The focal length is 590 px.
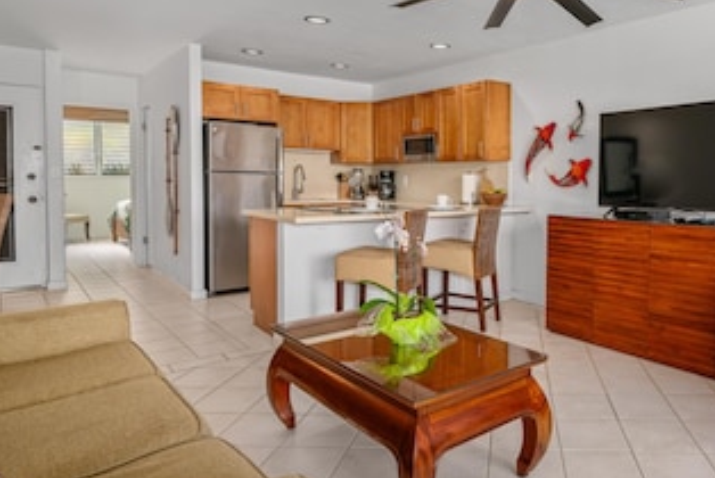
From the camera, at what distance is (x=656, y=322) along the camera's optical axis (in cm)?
341

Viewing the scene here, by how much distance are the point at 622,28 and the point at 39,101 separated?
5.42 m

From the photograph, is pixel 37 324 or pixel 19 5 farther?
pixel 19 5

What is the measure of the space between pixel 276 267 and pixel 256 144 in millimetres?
2098

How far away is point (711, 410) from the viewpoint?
2.70 meters

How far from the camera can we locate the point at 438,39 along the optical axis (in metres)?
4.89

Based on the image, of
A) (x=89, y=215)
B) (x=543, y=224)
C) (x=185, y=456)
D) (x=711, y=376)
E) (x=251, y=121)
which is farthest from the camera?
(x=89, y=215)

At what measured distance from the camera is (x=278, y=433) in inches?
111

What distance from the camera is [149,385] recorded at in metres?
2.15

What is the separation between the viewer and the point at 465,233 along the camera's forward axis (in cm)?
514

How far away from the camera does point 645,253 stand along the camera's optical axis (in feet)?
11.4

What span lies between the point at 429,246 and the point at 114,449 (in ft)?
10.6

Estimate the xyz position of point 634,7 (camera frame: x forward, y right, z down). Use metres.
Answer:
(3.70, 1.91, -1.59)

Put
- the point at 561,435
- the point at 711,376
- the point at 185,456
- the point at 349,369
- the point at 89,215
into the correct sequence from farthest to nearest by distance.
the point at 89,215
the point at 711,376
the point at 561,435
the point at 349,369
the point at 185,456

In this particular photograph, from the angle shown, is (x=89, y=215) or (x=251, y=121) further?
(x=89, y=215)

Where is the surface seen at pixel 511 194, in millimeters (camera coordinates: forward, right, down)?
(5293, 1463, -418)

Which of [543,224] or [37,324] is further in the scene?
[543,224]

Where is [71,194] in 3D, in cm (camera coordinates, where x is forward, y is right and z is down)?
(1097, -458, -77)

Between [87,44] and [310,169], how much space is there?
243cm

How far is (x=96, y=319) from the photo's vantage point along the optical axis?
8.58ft

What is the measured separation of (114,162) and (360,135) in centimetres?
592

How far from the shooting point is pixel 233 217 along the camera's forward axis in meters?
6.05

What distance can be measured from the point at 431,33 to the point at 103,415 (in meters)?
3.74
